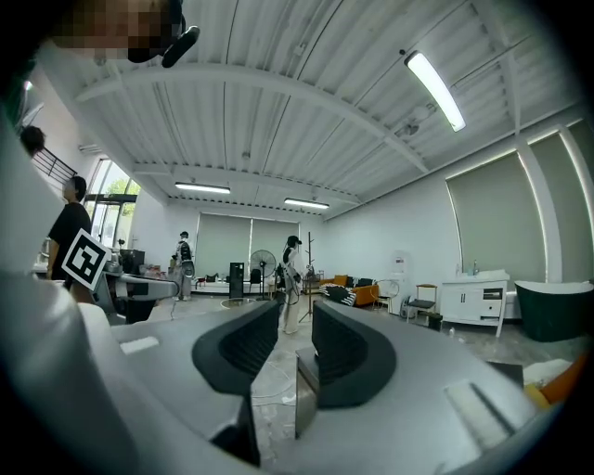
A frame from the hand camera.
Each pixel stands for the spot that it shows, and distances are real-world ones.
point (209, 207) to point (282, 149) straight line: 3.17 meters
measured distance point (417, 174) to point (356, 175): 1.20 meters
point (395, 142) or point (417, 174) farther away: Point (417, 174)
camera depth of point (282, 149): 2.01 meters
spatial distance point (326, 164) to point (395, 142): 1.19 meters
